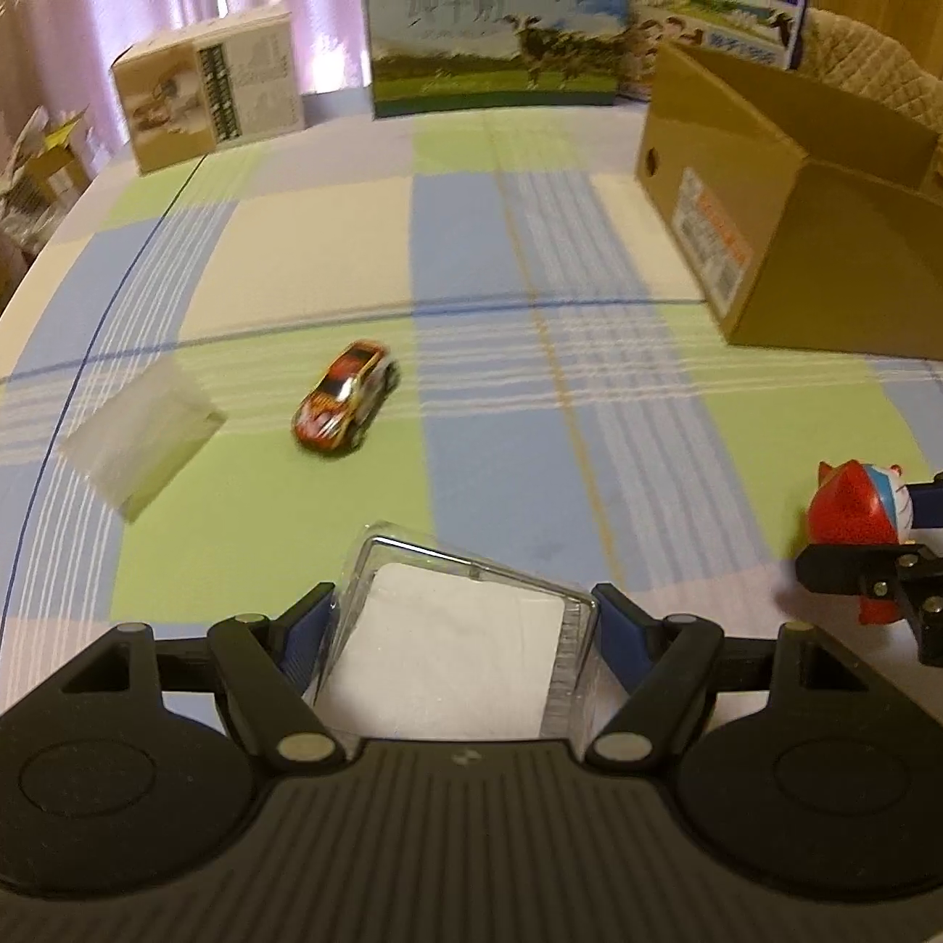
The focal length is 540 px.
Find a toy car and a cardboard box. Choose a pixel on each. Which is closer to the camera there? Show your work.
Toy car: at (334, 414), depth ~ 23.6 cm
Cardboard box: at (217, 83), depth ~ 38.0 cm
Depths: 23.6 < 38.0
Closer: toy car
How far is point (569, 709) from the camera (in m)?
0.125
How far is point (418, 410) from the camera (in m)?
0.259
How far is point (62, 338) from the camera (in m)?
0.296
